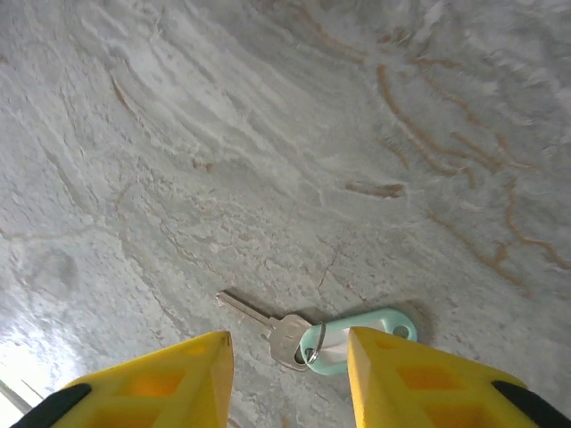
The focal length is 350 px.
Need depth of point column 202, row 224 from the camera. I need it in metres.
0.17 m
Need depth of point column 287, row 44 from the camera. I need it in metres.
0.15 m
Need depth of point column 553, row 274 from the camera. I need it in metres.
0.13 m
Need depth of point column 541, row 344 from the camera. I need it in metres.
0.13 m
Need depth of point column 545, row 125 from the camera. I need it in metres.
0.12 m
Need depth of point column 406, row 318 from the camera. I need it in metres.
0.14 m
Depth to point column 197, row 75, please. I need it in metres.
0.16 m
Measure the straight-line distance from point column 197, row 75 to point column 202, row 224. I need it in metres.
0.07 m
